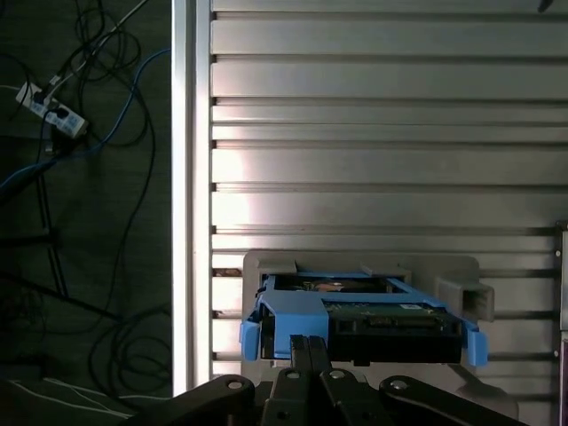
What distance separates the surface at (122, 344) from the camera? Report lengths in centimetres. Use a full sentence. The surface at (122, 344) is at a depth of 116.7 cm.
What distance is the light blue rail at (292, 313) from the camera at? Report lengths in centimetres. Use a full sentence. The camera sees the light blue rail at (292, 313) at a depth of 17.2 cm.
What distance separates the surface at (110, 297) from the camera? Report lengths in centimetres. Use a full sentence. Along the camera's viewing axis, the surface at (110, 297) is 115.9 cm out.
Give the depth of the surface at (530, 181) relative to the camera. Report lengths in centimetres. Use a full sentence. The z-distance from the camera to the surface at (530, 181) is 32.6 cm.
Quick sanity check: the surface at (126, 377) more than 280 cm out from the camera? no
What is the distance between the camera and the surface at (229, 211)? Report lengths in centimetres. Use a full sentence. The distance from the camera to the surface at (229, 211) is 32.8 cm.
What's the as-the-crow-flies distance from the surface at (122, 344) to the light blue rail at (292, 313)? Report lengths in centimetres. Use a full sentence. The 3D distance between the surface at (122, 344) and the light blue rail at (292, 313) comes to 119.7 cm.
